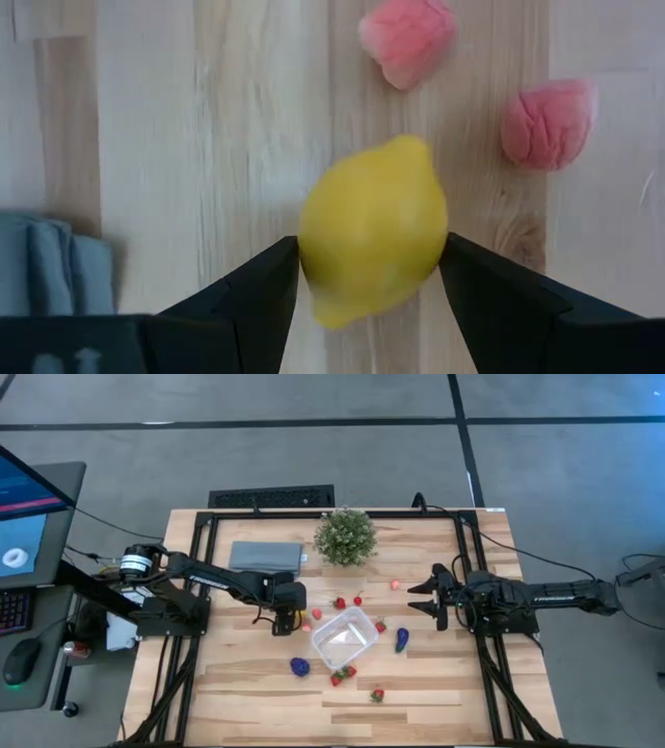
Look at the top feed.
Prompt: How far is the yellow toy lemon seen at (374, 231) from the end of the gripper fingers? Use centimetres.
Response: 2.1 cm

